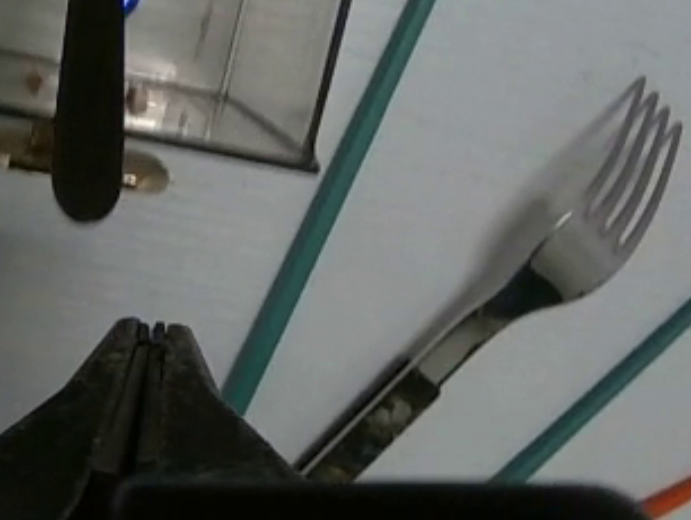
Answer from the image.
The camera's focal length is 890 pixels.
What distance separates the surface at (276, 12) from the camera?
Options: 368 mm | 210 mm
210 mm
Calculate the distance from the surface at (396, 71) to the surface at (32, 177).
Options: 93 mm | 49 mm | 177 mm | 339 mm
93 mm
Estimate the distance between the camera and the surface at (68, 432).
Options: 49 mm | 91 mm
91 mm
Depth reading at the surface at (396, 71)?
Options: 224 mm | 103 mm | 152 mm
224 mm
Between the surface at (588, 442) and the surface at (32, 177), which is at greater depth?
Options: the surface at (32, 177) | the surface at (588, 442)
the surface at (588, 442)
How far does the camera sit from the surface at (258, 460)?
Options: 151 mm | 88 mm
88 mm
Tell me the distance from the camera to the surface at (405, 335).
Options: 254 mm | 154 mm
254 mm
